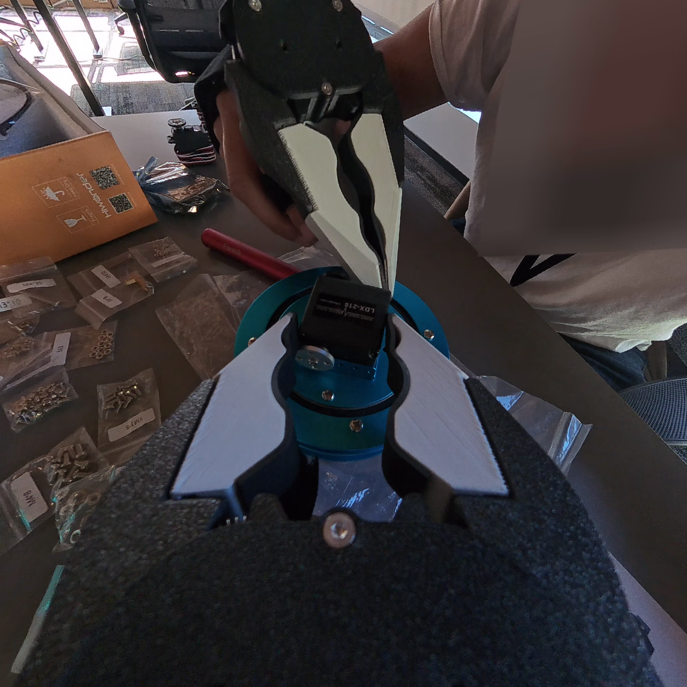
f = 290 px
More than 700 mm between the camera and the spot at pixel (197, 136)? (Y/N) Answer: N
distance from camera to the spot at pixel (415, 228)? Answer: 35.0 cm.
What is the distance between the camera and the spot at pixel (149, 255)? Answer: I'd say 29.0 cm.
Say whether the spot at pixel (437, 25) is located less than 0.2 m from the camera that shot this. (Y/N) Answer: N
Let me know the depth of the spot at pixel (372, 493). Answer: It's roughly 18.9 cm from the lens.
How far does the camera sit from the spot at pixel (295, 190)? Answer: Close to 14.5 cm.
